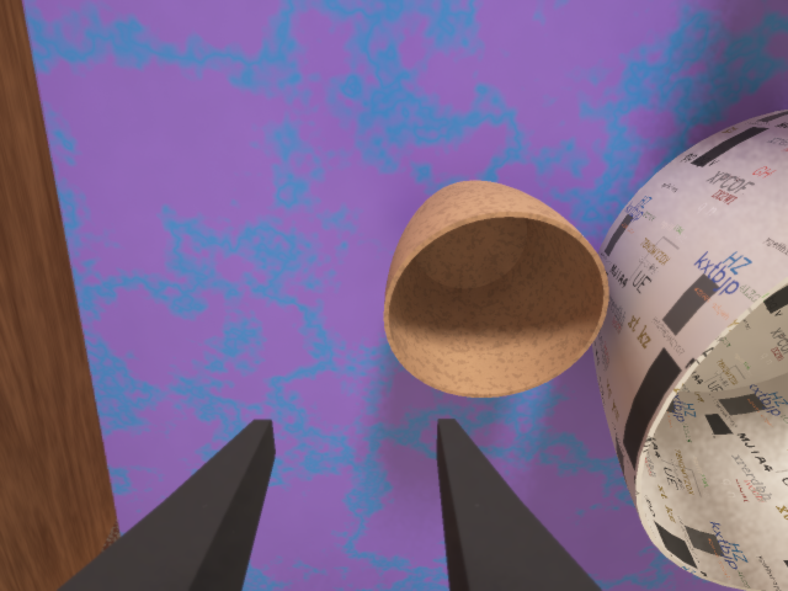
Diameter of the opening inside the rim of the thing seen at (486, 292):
3.1 inches
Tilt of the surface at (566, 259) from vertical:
11 deg
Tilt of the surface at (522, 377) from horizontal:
88 deg
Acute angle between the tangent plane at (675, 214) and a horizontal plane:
78 deg
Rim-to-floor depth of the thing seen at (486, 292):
2.5 inches
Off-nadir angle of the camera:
32 deg
